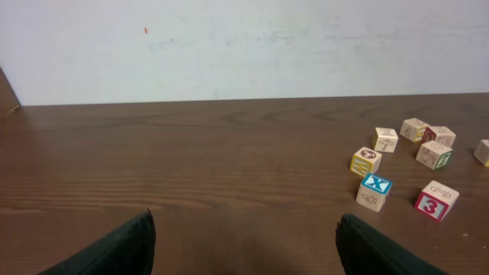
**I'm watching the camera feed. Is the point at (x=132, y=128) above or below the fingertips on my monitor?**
above

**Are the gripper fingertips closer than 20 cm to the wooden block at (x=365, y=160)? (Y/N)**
N

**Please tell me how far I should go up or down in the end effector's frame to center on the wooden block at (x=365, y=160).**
down by 10.8 cm

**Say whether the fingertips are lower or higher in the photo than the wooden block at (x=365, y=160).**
lower

